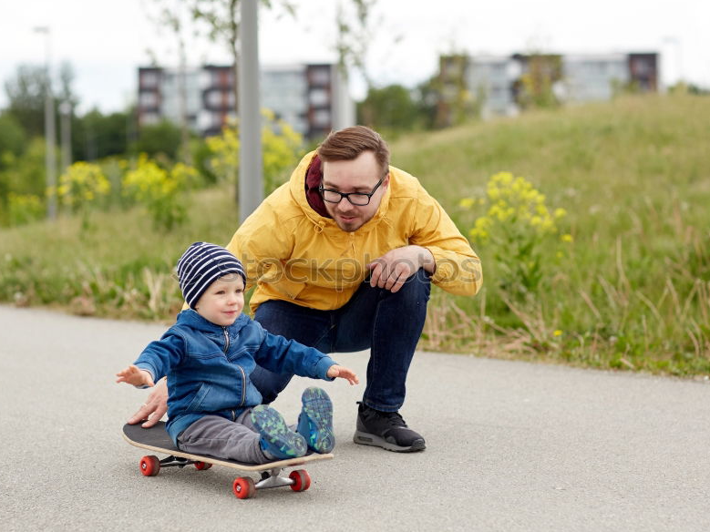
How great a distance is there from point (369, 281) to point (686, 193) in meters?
8.82

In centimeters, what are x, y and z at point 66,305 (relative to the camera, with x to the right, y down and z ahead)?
(-264, 36, 959)

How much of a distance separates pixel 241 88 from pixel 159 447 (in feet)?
16.1

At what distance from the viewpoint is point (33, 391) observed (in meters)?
5.87

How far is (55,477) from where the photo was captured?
3.99 meters

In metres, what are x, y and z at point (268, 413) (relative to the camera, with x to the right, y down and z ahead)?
(-0.29, 0.49, 3.50)

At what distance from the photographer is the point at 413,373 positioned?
632 centimetres

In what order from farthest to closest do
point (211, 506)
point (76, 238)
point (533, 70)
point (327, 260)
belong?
point (533, 70) > point (76, 238) > point (327, 260) > point (211, 506)

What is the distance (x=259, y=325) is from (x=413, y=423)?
1.31 m

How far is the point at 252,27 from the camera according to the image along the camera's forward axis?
26.9 feet

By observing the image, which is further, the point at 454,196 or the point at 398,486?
the point at 454,196

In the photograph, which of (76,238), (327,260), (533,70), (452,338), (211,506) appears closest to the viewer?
(211,506)

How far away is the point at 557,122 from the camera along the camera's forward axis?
63.2 feet

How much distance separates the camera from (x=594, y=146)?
53.0ft

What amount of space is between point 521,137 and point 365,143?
48.2 ft

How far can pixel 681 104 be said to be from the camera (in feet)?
62.6

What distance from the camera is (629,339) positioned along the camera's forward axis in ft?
21.6

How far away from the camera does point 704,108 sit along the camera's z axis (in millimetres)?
18060

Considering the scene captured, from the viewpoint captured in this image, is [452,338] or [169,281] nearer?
[452,338]

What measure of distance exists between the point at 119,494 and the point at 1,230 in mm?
15304

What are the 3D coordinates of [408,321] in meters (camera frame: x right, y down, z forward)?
(0.22, 0.23, 4.38)

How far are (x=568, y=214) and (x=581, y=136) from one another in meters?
5.80
